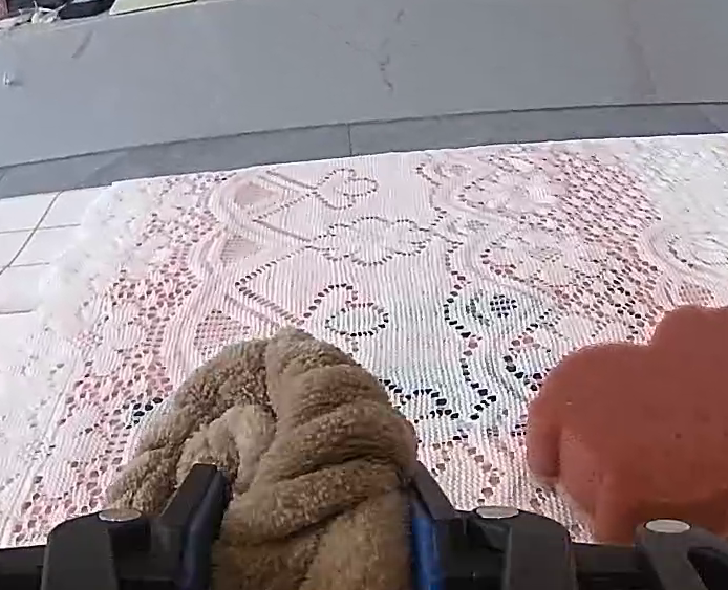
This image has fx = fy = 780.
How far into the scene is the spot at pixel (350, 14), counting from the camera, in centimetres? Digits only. 152
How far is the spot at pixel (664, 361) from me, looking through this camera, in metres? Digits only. 0.25
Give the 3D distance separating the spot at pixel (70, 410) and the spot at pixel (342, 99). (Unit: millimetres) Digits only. 1389
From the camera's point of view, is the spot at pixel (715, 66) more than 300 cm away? No
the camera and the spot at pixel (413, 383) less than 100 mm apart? No
